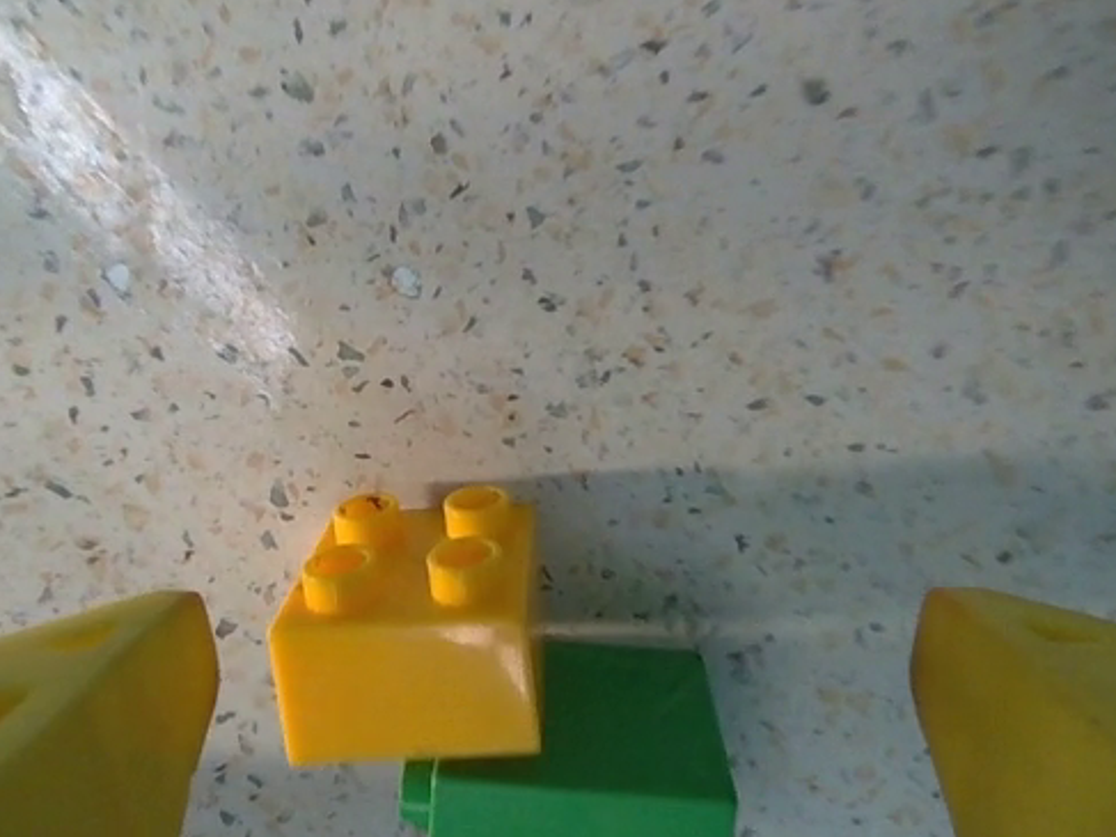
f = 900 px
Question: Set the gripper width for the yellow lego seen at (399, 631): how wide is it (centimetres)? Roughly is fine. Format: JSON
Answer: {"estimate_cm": 3}

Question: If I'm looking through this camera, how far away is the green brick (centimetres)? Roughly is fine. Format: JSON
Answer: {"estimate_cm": 12}

